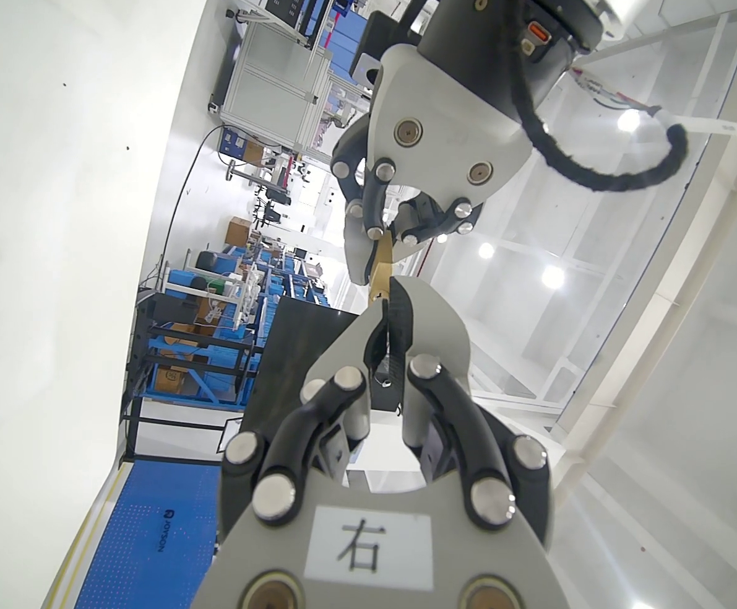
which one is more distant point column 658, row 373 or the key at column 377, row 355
Point column 658, row 373.
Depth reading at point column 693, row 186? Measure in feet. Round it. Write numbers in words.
Eight feet.
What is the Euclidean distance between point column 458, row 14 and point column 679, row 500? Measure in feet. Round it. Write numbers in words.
Thirteen feet.
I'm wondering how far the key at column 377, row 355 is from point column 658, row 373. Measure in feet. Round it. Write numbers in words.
Twelve feet.
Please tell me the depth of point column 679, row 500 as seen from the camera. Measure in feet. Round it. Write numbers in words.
Seven feet.
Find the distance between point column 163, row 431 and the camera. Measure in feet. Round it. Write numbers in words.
Ten feet.
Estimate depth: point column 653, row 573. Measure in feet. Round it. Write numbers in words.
Eight feet.
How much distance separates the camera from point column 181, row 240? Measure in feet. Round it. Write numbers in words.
Ten feet.
